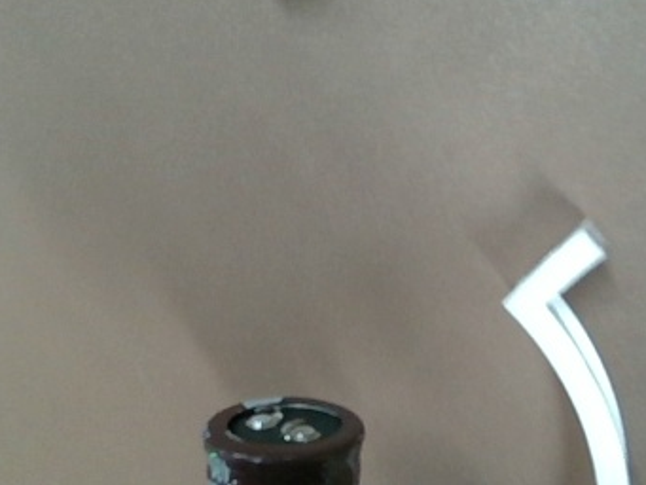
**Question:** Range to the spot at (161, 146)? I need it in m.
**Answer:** Depth: 0.23 m.

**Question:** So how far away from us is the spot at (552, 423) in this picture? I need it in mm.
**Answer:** 199 mm from the camera.

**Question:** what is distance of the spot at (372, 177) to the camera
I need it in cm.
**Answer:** The camera is 21 cm from the spot at (372, 177).

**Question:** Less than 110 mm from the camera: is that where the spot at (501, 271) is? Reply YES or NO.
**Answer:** NO

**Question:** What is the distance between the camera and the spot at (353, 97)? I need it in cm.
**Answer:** 21 cm from the camera.

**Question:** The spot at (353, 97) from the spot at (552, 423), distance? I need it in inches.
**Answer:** I'd say 4 in.

